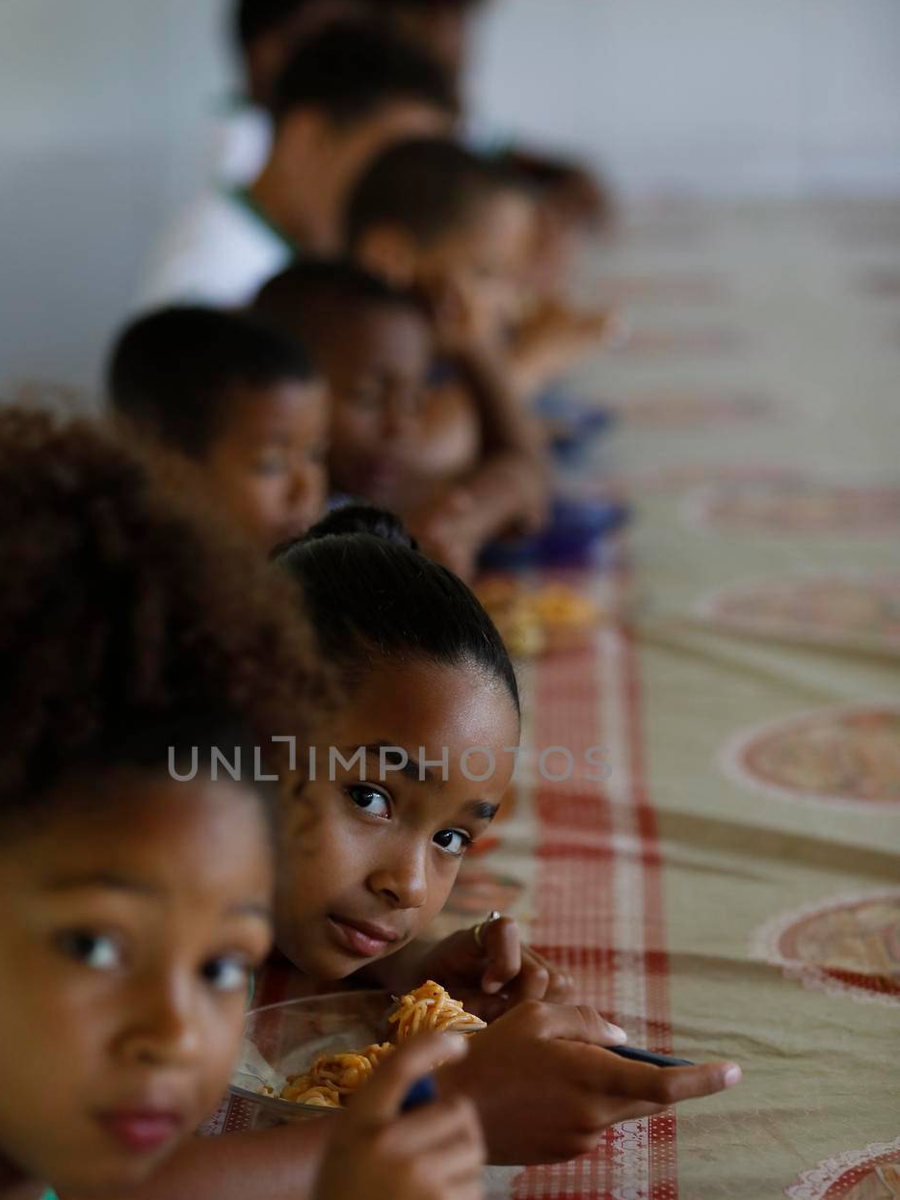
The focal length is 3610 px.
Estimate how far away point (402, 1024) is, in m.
1.409
